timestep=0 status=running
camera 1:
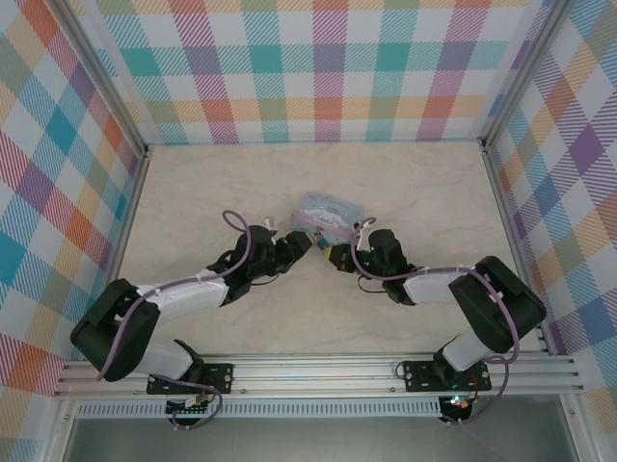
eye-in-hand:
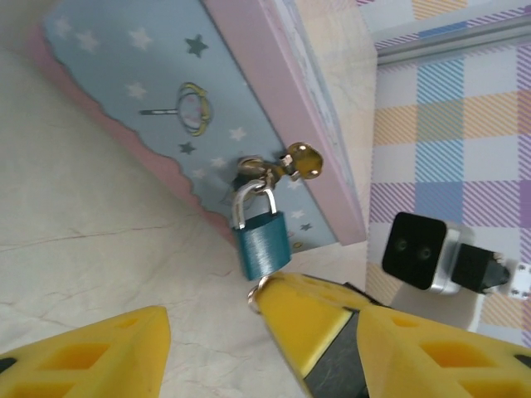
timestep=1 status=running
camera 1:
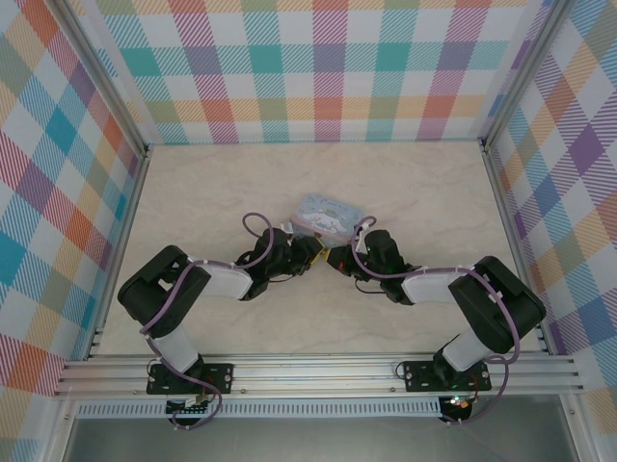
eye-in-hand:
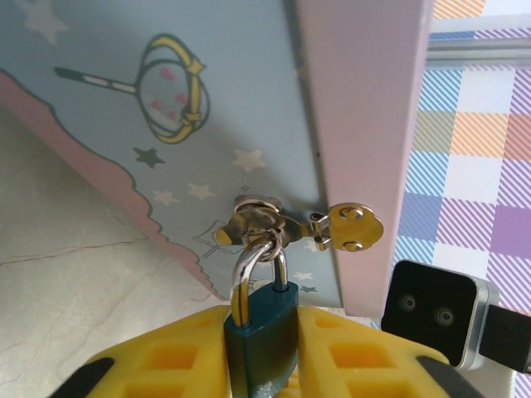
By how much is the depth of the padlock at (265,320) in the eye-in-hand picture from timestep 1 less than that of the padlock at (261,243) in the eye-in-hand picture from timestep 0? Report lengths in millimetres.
59 mm
